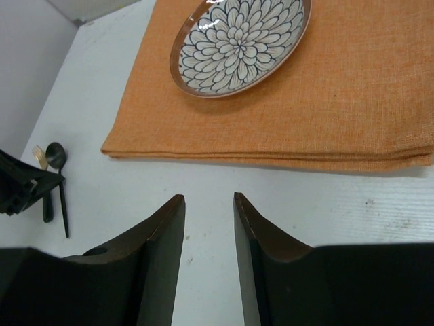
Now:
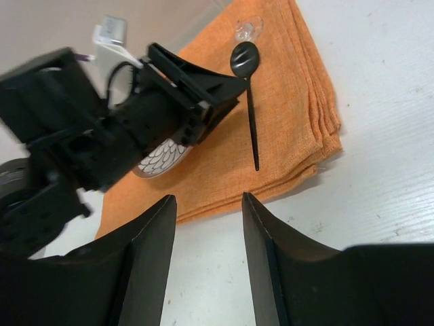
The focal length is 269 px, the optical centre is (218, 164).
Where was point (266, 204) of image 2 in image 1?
[340, 176]
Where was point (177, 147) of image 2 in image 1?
[236, 70]
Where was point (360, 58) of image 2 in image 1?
out of view
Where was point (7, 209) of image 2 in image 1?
moved
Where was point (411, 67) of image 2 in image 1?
out of view
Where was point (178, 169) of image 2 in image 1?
[230, 97]
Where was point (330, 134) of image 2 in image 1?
out of view
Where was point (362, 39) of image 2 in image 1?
out of view
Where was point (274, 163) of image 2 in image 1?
[372, 134]
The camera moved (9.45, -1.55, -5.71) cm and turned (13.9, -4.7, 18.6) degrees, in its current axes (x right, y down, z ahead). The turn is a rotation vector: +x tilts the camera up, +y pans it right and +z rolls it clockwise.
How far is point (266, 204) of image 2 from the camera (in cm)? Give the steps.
In image 1: (340, 176)
Lens distortion: small
Without the rotation = (340, 176) rotated by (-13.9, 4.7, -18.6) degrees = (379, 197)
Parallax in x = 379 - 266 = 113 px
Pixels from centre = 379 - 218 = 161 px
Depth = (focal length * move right - pixels from centre * move ahead) / parallax = (269 * 9.45 - 161 * (-5.71)) / 113 = (2542.05 - (-919.31)) / 113 = 3461.36 / 113 = 30.6 cm
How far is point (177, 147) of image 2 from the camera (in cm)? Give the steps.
In image 1: (236, 70)
Lens distortion: small
Without the rotation = (236, 70) rotated by (-13.9, 4.7, -18.6) degrees = (237, 133)
Parallax in x = 237 - 177 = 60 px
Pixels from centre = 237 - 218 = 19 px
Depth = (focal length * move right - pixels from centre * move ahead) / parallax = (269 * 9.45 - 19 * (-5.71)) / 60 = (2542.05 - (-108.49)) / 60 = 2650.54 / 60 = 44.2 cm
